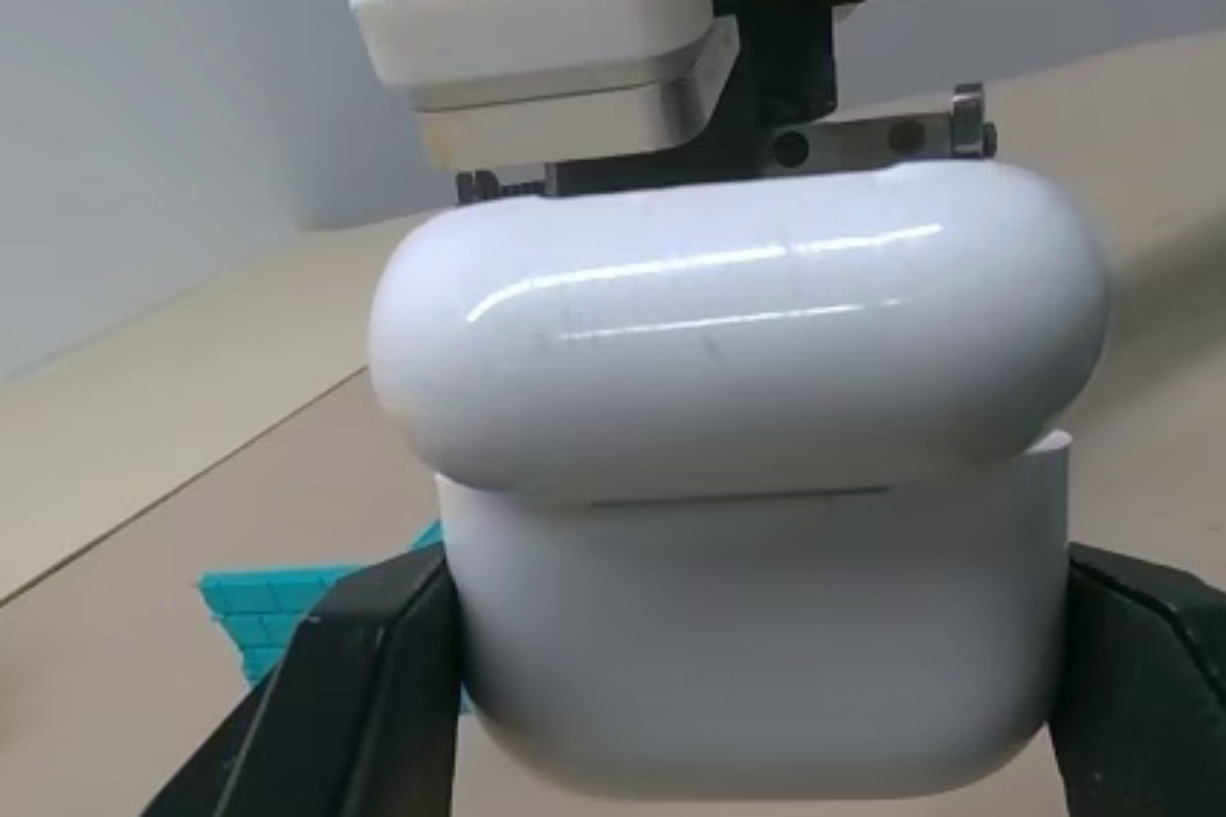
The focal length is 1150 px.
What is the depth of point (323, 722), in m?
0.070
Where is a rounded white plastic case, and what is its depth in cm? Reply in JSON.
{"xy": [731, 424], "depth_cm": 7.2}
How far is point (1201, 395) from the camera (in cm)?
25.0
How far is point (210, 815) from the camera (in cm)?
6.5
